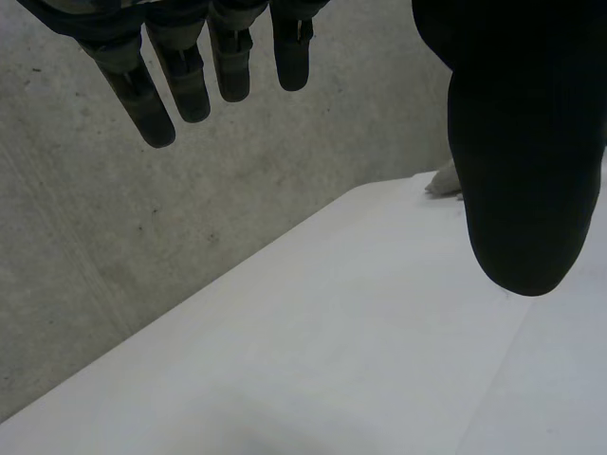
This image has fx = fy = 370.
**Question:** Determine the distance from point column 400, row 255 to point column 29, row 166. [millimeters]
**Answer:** 546

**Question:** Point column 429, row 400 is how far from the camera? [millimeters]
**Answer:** 277

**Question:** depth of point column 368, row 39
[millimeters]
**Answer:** 1049

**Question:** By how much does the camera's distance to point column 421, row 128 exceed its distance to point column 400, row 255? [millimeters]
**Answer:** 713

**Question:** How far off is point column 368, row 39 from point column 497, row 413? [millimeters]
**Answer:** 1043

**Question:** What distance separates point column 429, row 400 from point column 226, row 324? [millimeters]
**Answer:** 313

